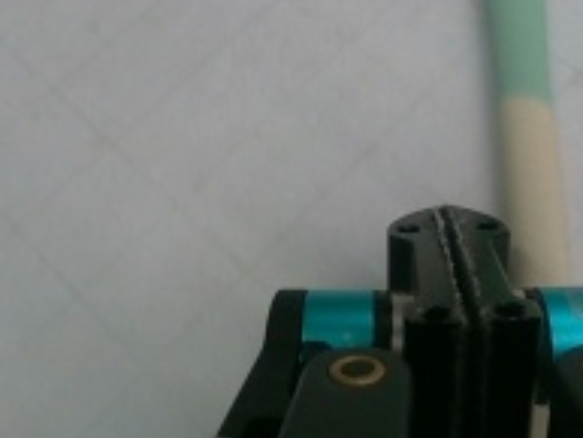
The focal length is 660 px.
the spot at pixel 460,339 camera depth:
7.3 centimeters
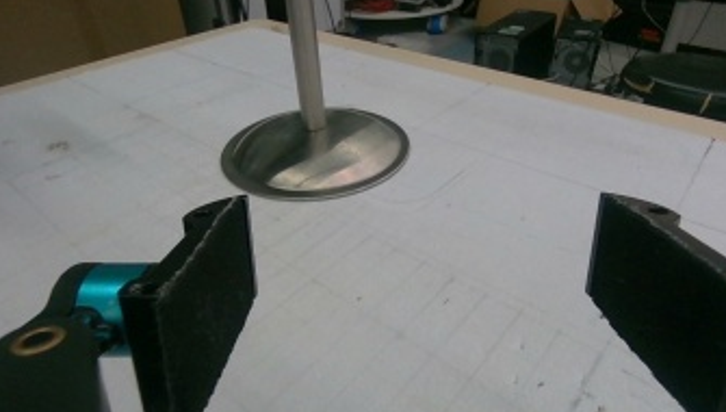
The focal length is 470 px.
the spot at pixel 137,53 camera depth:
64.4 centimeters
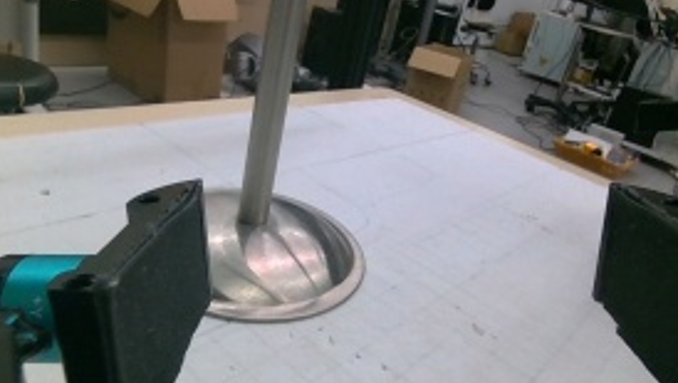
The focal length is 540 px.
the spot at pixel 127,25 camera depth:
232.7 centimeters
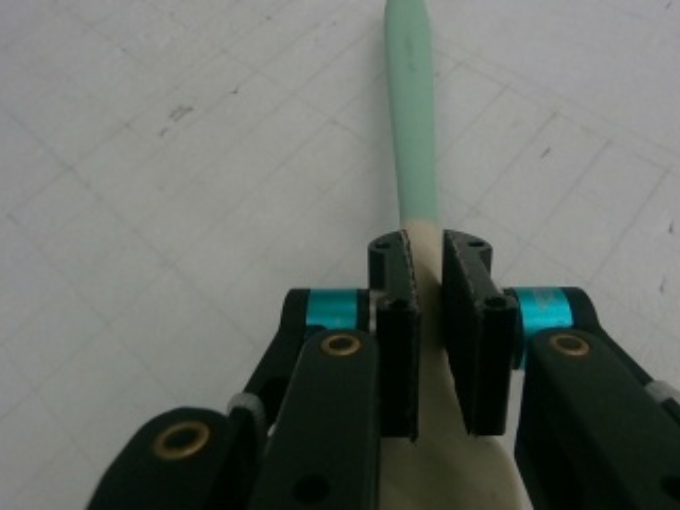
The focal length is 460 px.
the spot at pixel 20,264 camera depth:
15.1 centimeters
